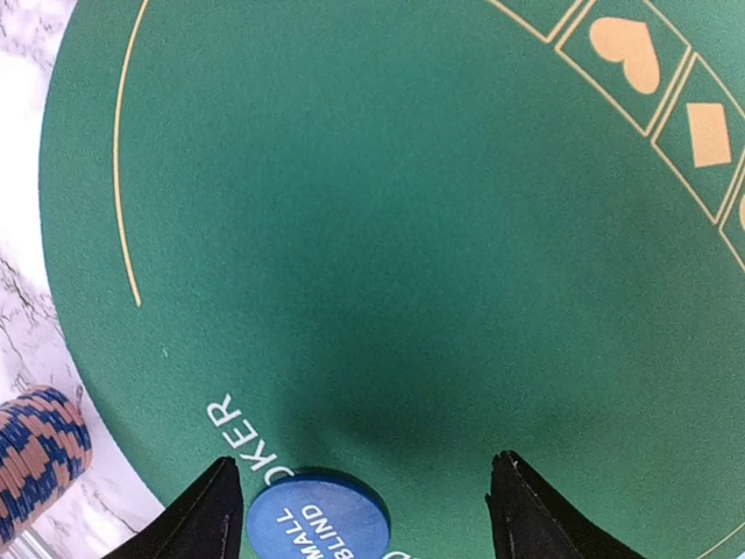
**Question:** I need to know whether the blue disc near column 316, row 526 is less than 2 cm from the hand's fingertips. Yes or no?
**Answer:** No.

